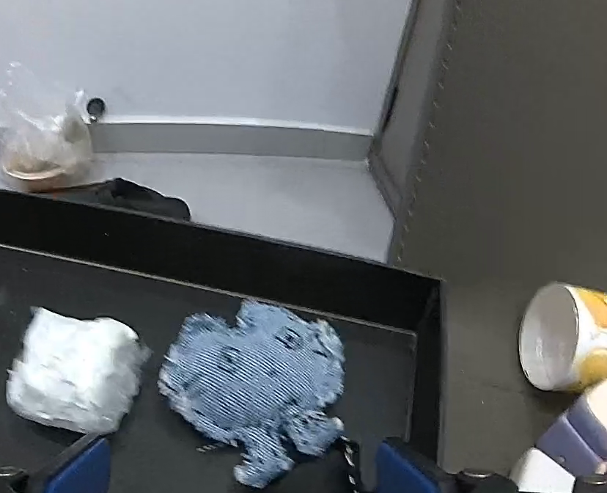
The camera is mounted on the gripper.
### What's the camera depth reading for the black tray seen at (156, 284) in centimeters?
22.8

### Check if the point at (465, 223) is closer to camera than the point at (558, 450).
no

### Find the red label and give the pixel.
no red label visible

